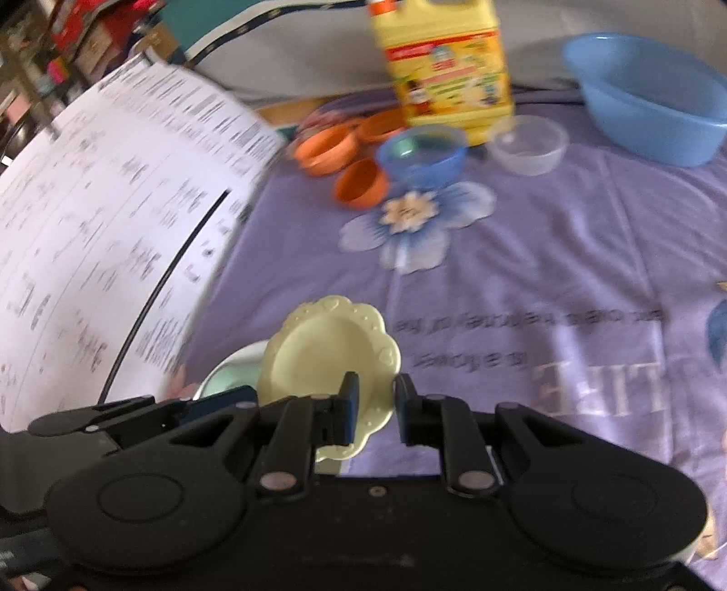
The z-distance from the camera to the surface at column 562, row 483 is 5.0 cm.
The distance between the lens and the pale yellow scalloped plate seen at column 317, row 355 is 17.9 cm.
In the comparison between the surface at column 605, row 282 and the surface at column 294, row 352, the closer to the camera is the surface at column 294, row 352.
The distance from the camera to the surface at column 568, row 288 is 24.7 cm.
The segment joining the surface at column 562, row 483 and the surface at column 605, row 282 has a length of 24.9 cm.
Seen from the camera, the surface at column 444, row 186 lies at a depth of 37.1 cm.
